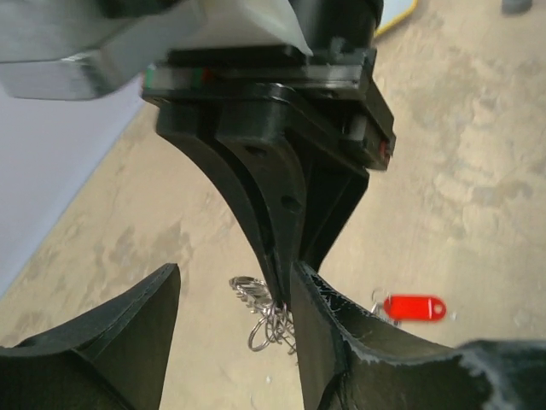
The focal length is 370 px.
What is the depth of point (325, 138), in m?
0.130
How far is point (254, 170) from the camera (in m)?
0.131
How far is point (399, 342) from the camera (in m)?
0.070
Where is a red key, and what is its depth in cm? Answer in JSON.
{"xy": [423, 307], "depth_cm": 30.4}
